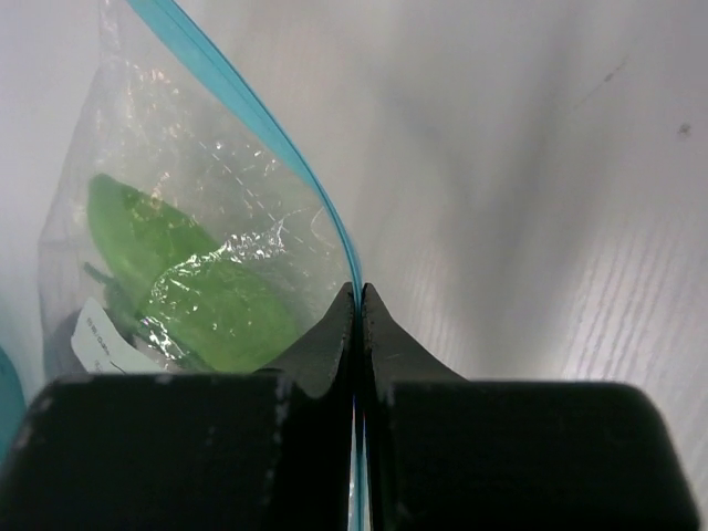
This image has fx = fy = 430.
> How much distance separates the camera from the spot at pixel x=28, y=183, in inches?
13.2 in
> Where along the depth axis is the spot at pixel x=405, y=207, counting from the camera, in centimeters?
21.5 cm
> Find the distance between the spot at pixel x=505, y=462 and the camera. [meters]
0.031 m
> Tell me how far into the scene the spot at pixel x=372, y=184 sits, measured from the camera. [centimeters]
22.0 cm
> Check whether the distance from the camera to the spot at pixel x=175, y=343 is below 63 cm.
yes
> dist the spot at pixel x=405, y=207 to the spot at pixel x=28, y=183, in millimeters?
309 mm
